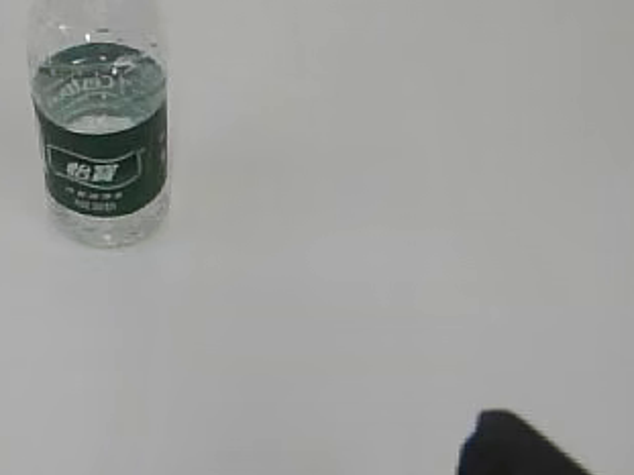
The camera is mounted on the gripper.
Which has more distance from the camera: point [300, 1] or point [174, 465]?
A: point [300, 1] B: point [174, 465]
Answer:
A
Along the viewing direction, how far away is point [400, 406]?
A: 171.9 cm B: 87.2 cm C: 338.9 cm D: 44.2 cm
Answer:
D
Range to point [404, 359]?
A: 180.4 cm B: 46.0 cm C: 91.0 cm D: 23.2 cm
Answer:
B
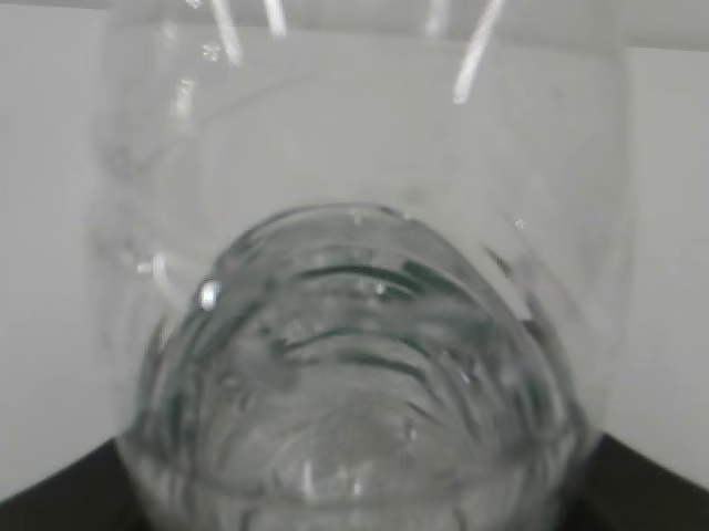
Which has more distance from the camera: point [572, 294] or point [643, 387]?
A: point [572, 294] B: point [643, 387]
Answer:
A
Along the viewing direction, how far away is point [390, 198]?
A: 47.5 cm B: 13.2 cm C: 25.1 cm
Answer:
C
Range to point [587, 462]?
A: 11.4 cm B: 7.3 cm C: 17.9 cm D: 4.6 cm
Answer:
B
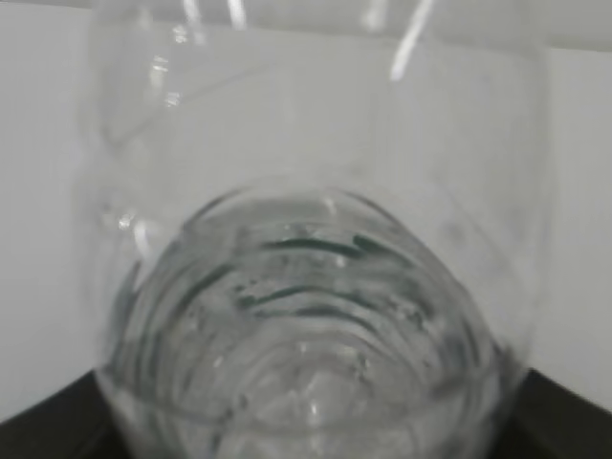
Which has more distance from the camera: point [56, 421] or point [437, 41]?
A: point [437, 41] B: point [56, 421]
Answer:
A
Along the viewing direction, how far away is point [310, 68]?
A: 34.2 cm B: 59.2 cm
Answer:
A
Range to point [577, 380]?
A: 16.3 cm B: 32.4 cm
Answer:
A
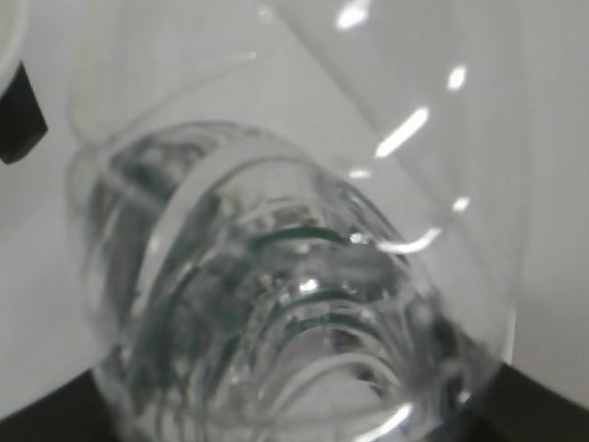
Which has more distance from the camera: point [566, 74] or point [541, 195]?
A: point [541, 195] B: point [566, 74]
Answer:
A
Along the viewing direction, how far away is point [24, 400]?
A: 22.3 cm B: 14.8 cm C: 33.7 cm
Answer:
A
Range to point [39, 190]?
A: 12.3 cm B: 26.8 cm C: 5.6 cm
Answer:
B
